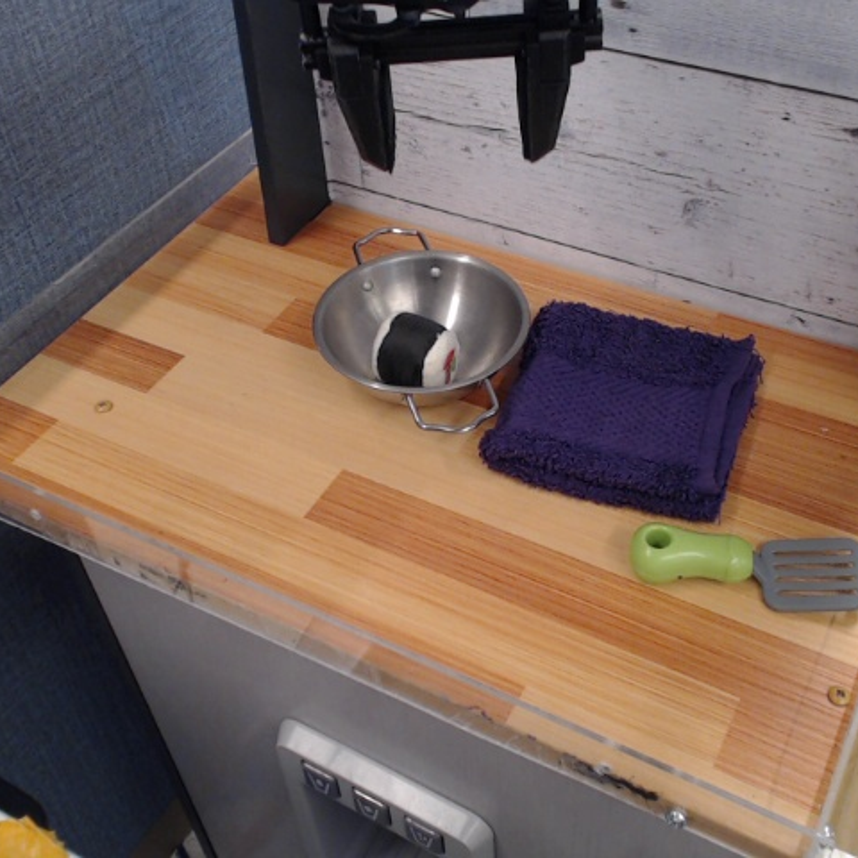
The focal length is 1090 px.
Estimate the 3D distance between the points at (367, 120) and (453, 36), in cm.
4.1
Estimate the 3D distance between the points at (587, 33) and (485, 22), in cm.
3.4
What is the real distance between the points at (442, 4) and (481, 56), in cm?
2.8
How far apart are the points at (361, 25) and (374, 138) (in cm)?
3.7
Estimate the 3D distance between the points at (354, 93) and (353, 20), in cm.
2.3
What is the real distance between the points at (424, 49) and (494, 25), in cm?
2.4
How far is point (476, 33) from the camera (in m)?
0.361
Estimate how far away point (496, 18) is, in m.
0.365
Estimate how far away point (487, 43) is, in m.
0.364
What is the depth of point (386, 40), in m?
0.362
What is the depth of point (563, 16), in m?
0.356
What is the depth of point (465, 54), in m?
0.367
